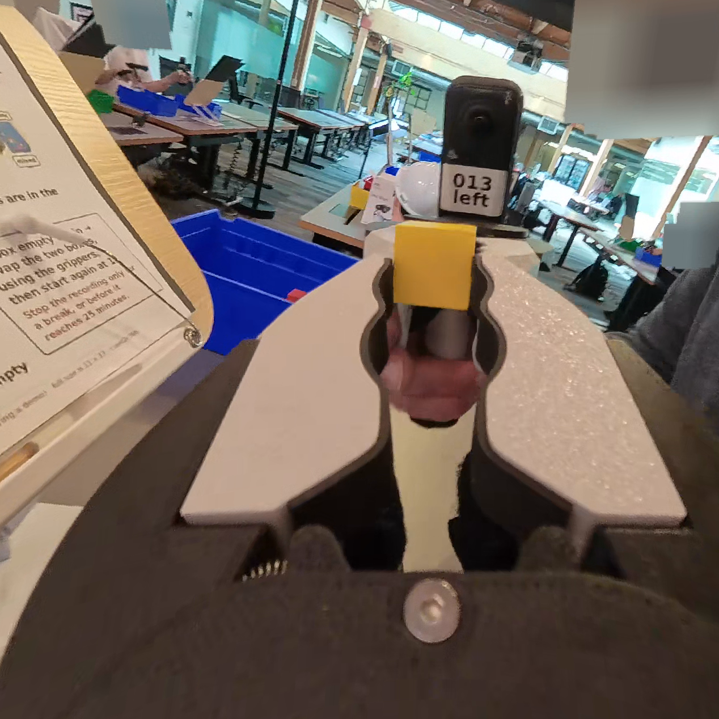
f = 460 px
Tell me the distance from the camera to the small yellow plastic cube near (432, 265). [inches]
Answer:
5.2
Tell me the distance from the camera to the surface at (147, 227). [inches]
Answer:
12.0
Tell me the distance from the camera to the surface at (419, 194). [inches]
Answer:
66.6
